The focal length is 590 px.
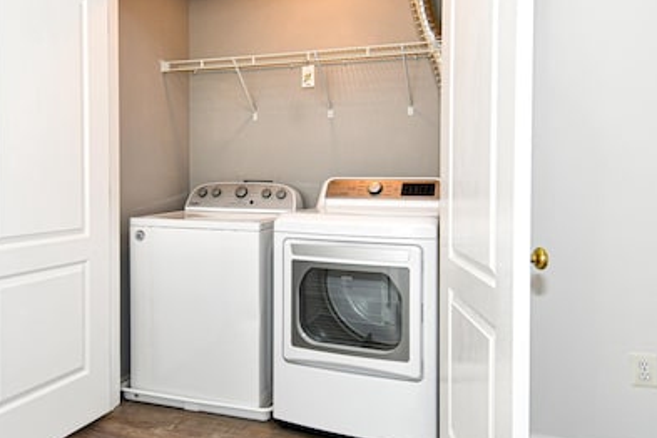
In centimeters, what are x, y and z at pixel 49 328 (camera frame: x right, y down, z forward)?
(-104, 41, 212)

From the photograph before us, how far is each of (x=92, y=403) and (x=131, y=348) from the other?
1.14 ft

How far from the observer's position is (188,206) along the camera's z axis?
3033 mm

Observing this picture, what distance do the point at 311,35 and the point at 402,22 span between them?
465 mm

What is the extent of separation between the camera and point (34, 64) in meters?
1.99

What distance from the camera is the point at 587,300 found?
2.22m

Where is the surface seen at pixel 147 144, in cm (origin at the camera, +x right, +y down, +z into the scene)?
(-91, -38, 292)

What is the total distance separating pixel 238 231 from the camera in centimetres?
250

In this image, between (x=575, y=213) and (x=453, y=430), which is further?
(x=575, y=213)

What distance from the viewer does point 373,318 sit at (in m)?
2.33

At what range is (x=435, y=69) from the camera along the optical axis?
2848 mm

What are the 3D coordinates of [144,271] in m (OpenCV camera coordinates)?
(-0.84, 0.24, 2.62)

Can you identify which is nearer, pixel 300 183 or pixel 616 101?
pixel 616 101

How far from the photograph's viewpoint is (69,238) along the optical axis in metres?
2.20

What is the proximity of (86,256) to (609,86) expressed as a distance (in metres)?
2.04

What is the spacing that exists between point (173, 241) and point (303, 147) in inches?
36.1

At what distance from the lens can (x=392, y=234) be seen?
7.33 feet

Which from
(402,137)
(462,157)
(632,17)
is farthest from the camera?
(402,137)

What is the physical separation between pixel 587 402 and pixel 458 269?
87cm

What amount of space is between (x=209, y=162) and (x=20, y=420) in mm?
1704

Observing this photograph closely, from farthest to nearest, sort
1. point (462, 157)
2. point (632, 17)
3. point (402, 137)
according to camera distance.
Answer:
1. point (402, 137)
2. point (632, 17)
3. point (462, 157)

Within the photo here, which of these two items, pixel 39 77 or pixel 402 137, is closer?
pixel 39 77

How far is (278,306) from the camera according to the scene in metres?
2.45
